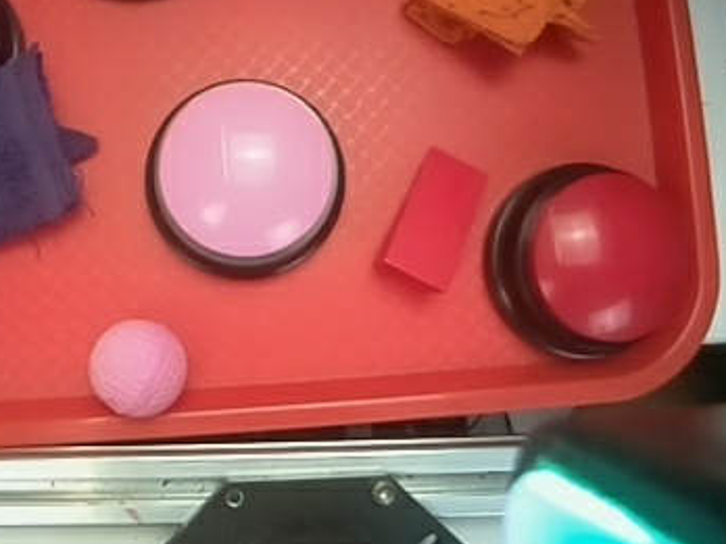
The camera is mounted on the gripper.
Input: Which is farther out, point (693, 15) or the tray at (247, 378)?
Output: point (693, 15)
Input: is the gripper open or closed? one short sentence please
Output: i can't tell, since only a blurry dark part with a teal glow shows at the bottom right.
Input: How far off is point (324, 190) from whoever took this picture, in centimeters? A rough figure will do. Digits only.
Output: 29
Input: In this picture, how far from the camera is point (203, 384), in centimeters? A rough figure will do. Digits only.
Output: 30
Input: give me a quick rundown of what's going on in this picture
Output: a tray holds a few colourful things, including a pink and a red dome-shaped button with dark bases, a red block, a textured pink ball, and some blue and orange pieces that look like cloth. below the tray there's a metal rail and a black bracket, and something dark and blurry with a teal glow sits in the bottom right corner.
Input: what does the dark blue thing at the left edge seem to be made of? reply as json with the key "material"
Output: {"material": "fabric"}
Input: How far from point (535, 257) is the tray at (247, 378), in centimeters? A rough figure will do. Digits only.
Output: 13
